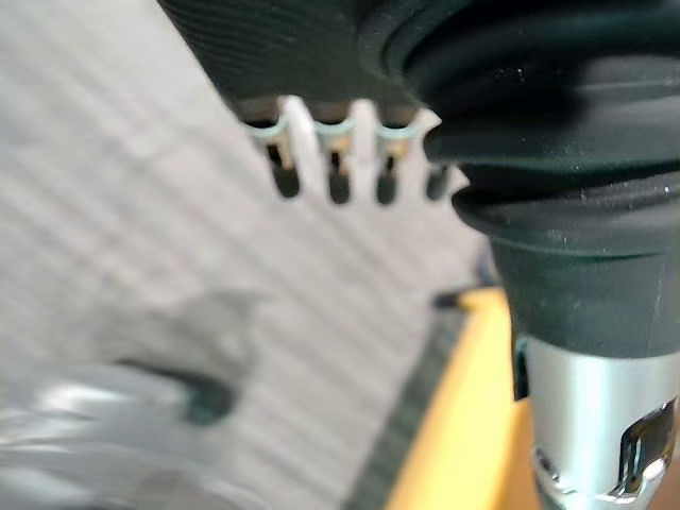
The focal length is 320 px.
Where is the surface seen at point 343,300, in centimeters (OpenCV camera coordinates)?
(-1.2, 7.3, 67.1)

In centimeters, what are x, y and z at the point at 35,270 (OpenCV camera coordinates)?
(-43.0, 0.7, 43.9)

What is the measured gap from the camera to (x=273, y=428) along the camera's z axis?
0.557 meters

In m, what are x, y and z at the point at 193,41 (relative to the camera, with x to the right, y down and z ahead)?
(-0.039, -0.057, 0.082)

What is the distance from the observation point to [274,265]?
0.610m

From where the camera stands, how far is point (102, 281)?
475 millimetres

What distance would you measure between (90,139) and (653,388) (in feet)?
2.195

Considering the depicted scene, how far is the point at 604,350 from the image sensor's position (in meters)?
0.067

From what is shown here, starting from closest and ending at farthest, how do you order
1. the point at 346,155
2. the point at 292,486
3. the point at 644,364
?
the point at 644,364 → the point at 346,155 → the point at 292,486

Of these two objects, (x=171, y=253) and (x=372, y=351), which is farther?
(x=372, y=351)

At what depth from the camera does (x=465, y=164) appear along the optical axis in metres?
0.075

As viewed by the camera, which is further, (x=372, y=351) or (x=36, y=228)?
(x=372, y=351)

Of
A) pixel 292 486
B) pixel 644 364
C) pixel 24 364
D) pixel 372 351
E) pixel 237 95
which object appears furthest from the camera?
pixel 372 351

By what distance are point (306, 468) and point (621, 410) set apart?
0.614 m

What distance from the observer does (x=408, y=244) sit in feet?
2.598

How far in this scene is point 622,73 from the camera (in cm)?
4.8

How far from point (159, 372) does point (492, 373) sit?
0.560 meters

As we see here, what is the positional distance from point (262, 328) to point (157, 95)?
1.461 feet

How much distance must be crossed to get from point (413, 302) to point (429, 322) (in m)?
0.066

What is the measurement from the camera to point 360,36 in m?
0.069

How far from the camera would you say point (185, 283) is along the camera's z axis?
0.528 m

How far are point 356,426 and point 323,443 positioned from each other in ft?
0.241

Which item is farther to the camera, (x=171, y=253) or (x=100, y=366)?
(x=171, y=253)
